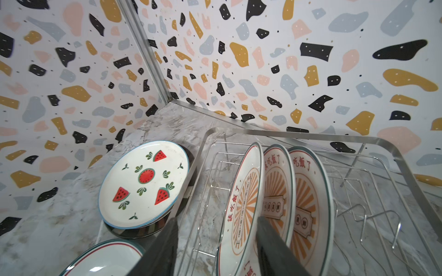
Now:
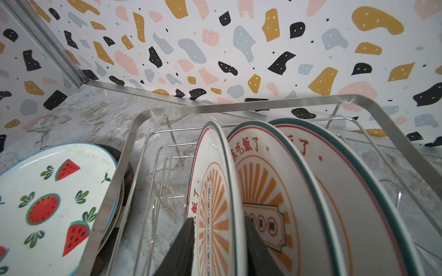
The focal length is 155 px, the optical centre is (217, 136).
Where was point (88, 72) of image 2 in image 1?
[174, 93]
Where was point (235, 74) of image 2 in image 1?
[280, 107]
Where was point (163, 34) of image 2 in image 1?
[229, 75]
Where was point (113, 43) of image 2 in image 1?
[195, 77]
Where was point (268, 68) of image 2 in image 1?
[309, 106]
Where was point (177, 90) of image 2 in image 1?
[232, 112]
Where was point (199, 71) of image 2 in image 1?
[251, 102]
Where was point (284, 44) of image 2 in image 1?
[322, 89]
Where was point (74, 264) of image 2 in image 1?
[160, 211]
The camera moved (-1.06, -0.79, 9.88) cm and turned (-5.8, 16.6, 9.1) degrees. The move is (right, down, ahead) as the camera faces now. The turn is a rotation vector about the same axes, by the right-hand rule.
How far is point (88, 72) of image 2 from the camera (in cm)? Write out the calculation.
Match in image 1: (174, 93)
Lens distortion: small
With the camera's turn undone = (174, 93) rotated by (5.8, -16.6, -9.1) degrees = (108, 81)
Shift in x = 108 - 88 = 20 px
Pixels from centre = 108 - 217 = -109 px
Depth = (focal length * move right - pixels from centre * move ahead) / shift = (155 * (-1.06) - (-109) * 9.88) / 20 = (-164.3 - (-1076.92)) / 20 = 912.62 / 20 = 45.6 cm
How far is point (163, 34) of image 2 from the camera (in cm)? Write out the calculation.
Match in image 1: (229, 75)
Lens distortion: small, but non-square pixels can throw off triangulation
Estimated depth: about 30.3 cm
